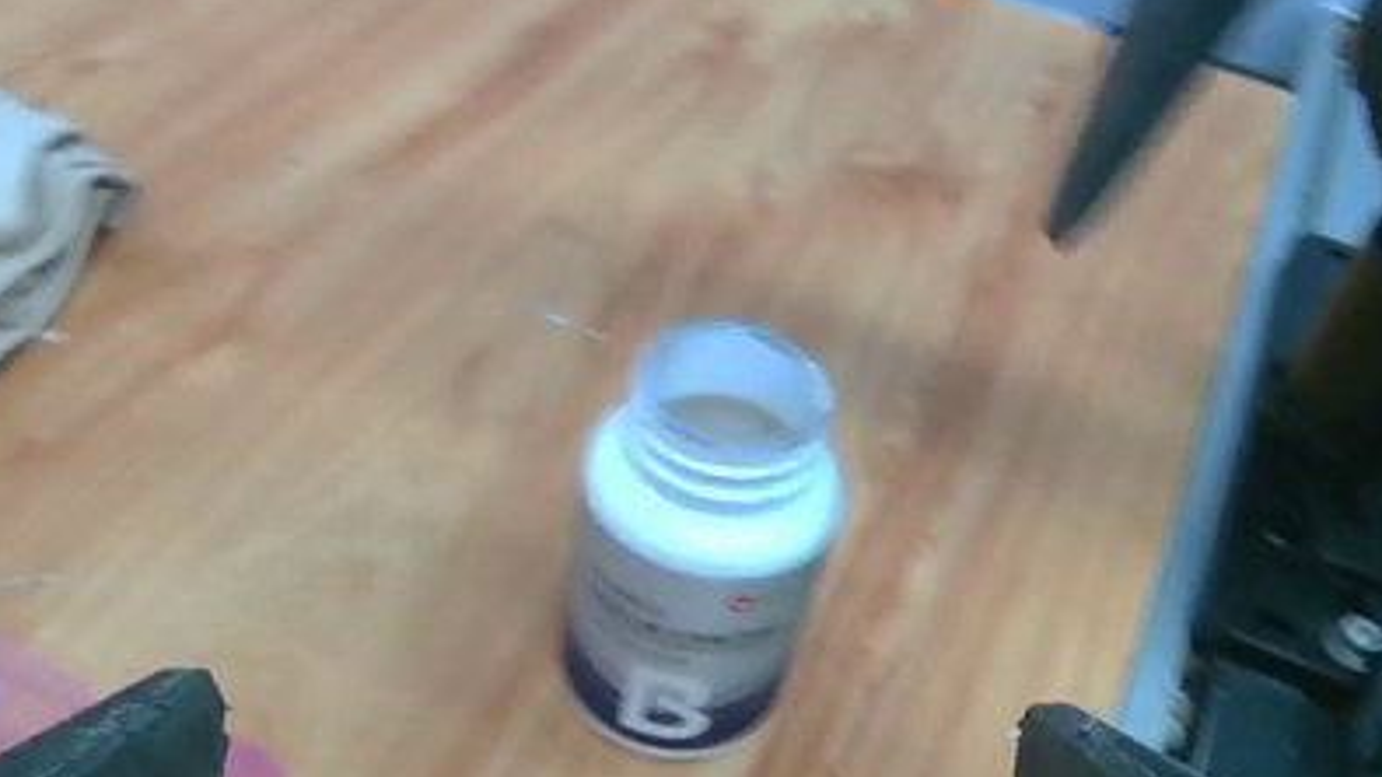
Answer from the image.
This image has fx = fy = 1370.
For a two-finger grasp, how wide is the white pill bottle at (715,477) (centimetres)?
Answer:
Close to 4.6 centimetres.
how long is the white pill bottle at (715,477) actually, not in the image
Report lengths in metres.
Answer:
It comes to about 0.092 metres.
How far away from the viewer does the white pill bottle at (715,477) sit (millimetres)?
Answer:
Its depth is about 241 millimetres.
